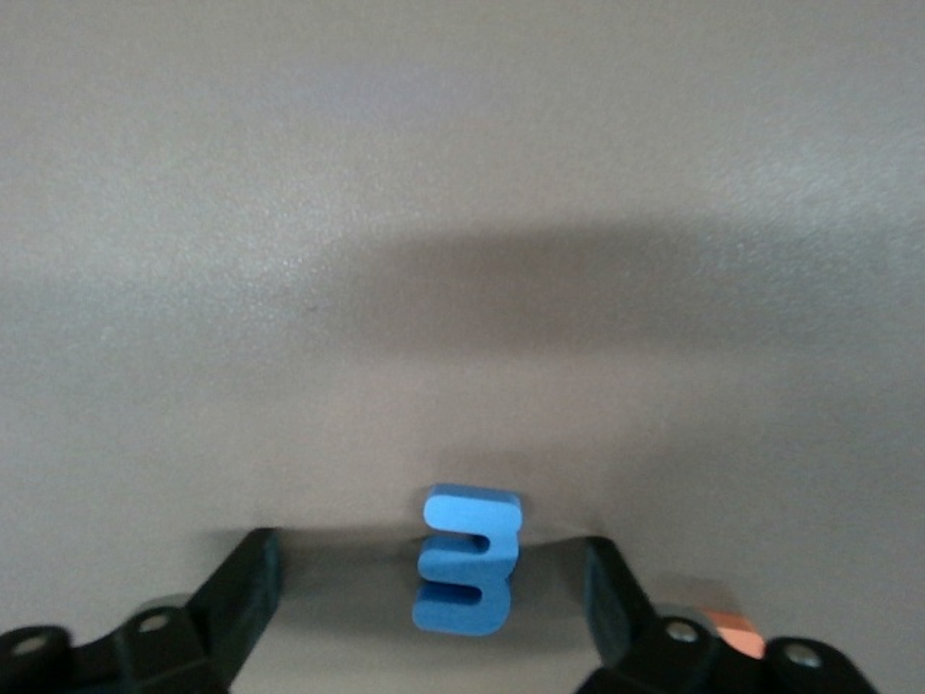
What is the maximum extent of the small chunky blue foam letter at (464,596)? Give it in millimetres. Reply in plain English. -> around 38 mm
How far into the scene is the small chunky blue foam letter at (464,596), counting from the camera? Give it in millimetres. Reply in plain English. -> It's 143 mm away.
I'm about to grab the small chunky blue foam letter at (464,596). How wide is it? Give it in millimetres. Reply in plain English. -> The small chunky blue foam letter at (464,596): about 23 mm.
